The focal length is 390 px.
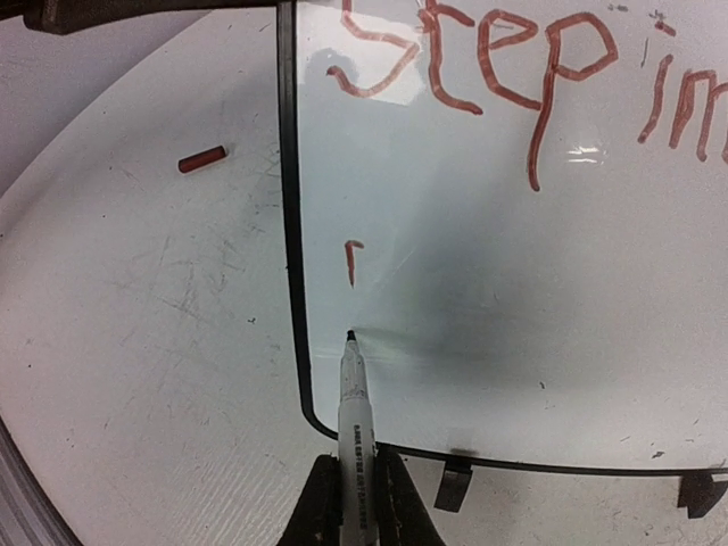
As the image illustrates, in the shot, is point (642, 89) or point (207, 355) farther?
point (207, 355)

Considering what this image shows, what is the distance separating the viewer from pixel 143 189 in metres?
0.317

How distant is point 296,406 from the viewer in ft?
0.707

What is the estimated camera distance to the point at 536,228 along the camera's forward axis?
0.107m

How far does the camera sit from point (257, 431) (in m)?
0.210

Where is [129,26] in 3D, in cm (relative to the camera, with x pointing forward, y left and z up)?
(41.6, 32.0, 35.1)

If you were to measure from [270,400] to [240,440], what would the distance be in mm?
30

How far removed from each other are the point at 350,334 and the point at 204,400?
134mm

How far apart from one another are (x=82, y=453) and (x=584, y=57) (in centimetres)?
33.4

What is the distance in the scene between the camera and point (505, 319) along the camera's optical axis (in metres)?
0.125

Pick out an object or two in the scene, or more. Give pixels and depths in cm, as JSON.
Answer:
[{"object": "white marker", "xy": [354, 427], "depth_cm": 9.8}]

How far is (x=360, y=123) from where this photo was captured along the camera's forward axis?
0.341ft

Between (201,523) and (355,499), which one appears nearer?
(355,499)

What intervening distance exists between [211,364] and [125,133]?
0.302 meters

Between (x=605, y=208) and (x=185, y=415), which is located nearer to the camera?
(x=605, y=208)

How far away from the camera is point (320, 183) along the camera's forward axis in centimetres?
11.6

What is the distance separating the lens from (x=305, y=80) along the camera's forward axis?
100mm

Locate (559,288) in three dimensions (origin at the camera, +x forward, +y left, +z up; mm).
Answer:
(115, -66, -5)
